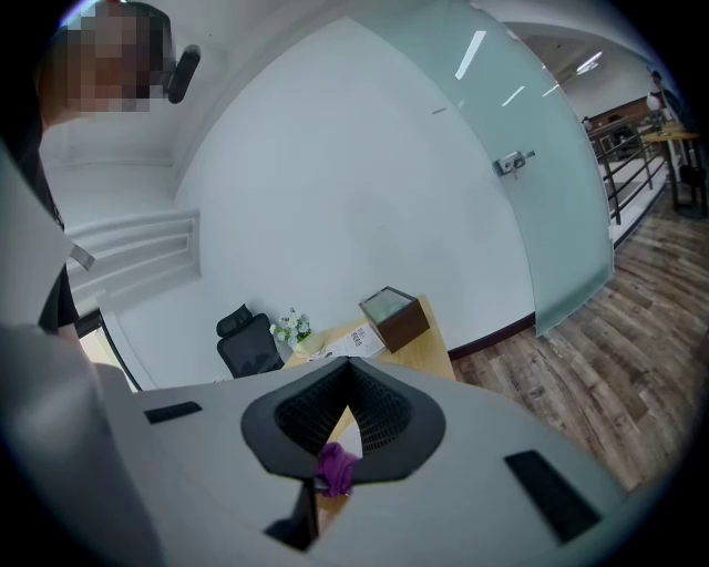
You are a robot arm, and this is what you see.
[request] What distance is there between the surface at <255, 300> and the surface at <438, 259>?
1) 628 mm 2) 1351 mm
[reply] 2
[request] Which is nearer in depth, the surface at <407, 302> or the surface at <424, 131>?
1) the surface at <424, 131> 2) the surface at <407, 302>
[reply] 2
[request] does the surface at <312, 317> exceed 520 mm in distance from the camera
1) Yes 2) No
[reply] 1
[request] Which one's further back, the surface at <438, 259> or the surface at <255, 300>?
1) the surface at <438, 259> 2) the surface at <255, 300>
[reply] 2
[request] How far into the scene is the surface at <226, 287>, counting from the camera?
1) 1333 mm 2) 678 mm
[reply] 1
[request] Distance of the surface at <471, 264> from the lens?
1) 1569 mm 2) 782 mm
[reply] 2
